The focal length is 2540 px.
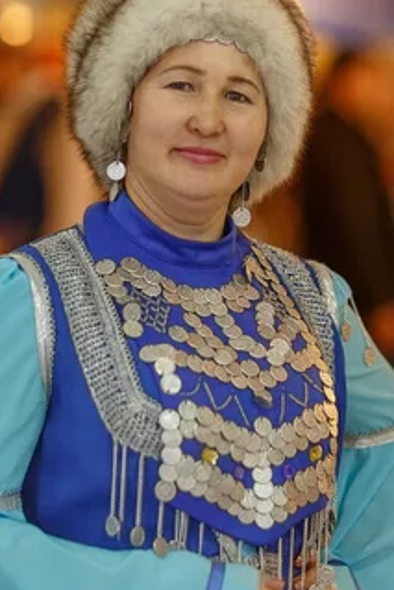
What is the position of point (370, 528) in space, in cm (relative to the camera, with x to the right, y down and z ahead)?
(25, 34, 367)

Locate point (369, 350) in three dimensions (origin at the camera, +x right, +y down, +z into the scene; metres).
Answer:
(0.25, 0.08, 3.75)

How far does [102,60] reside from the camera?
3434 mm

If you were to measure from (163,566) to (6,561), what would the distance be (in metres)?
0.19

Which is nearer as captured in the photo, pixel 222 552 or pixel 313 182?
pixel 222 552

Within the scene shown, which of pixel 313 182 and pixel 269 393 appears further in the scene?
pixel 313 182

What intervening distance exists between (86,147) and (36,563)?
2.25ft

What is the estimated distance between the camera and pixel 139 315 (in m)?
3.29

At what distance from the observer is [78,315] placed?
322 cm

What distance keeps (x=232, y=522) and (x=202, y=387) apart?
0.18 metres

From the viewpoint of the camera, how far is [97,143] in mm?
3500

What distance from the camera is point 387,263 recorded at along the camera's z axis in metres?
8.89

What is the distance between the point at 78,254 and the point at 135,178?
152mm

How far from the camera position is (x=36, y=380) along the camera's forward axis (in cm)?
314

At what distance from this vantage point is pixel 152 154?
3.34 metres

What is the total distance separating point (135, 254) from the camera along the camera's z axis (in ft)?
11.1

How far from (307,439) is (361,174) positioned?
567 cm

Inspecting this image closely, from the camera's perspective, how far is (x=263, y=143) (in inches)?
143

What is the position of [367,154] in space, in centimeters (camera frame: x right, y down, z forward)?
(60, -50, 900)

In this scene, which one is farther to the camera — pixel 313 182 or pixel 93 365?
pixel 313 182

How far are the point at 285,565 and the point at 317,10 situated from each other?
41.2ft
